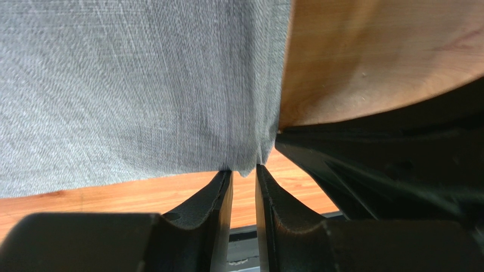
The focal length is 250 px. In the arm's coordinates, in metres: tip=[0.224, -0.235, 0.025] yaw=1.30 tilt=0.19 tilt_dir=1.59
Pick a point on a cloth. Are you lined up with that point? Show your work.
Cloth: at (140, 78)
Going straight down, the gripper lands at: (241, 156)
Gap right in the image ≈ -0.045 m
Gap up in the image ≈ 0.060 m
Image right, in the arm's axes = (cos(yaw), sin(yaw)) = (cos(1.30), sin(1.30)) = (0.267, 0.964)
Image up, in the arm's axes = (-sin(yaw), cos(yaw)) = (-0.964, 0.267)
Move = gap right × image right + gap up × image up = -0.045 × (0.267, 0.964) + 0.060 × (-0.964, 0.267) = (-0.070, -0.027) m
Target = tip + move = (0.224, -0.235) + (-0.070, -0.027) = (0.154, -0.262) m
Distance to move = √((-0.070)² + (-0.027)²) = 0.075 m
Lined up (within 0.02 m)? 0.075 ≥ 0.02, so no
